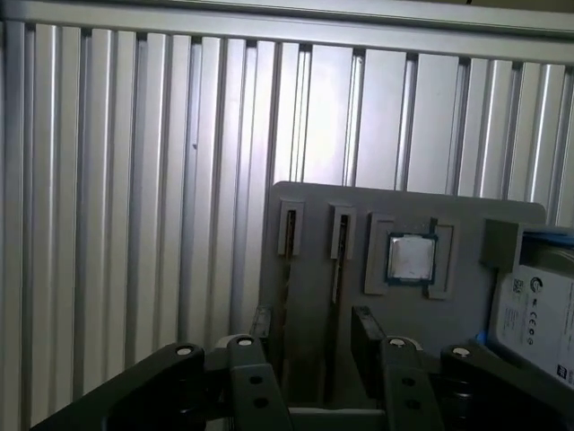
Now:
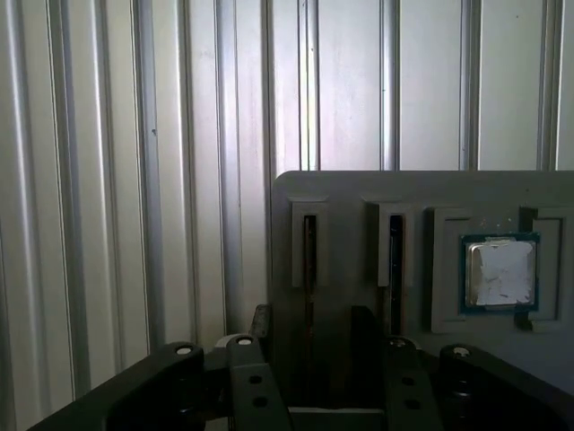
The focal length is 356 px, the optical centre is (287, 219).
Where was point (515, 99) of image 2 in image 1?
[434, 146]
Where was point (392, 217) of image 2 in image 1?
[342, 216]
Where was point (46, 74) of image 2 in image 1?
[127, 103]
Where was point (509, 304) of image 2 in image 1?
[415, 278]
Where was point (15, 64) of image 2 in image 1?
[108, 94]
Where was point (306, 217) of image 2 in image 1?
[289, 211]
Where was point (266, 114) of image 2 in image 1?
[270, 142]
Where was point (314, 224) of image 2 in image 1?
[294, 216]
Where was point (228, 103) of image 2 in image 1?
[245, 133]
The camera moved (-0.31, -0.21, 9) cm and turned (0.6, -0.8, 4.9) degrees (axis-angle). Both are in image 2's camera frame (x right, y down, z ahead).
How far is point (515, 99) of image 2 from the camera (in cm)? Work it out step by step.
Same point in image 1: (434, 146)
Lens distortion: small
Corrected for the turn = (434, 146) rotated by (-0.6, 0.8, -4.9) degrees = (433, 137)
Parallax in x = 433 - 515 = -82 px
Pixels from centre = 433 - 287 = 146 px
Depth = (focal length * move right - pixels from centre * move ahead) / parallax = (356 * (-0.31) - 146 * 9) / (-82) = (-110.36 - 1314) / (-82) = -1424.36 / (-82) = 17.4 cm
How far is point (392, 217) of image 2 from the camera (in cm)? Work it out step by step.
Same point in image 1: (342, 216)
Lens distortion: small
Corrected for the turn = (342, 216) rotated by (-0.6, 0.8, -4.9) degrees = (347, 215)
Parallax in x = 347 - 392 = -45 px
Pixels from centre = 347 - 287 = 60 px
Depth = (focal length * move right - pixels from centre * move ahead) / parallax = (356 * (-0.31) - 60 * 9) / (-45) = (-110.36 - 540) / (-45) = -650.36 / (-45) = 14.5 cm
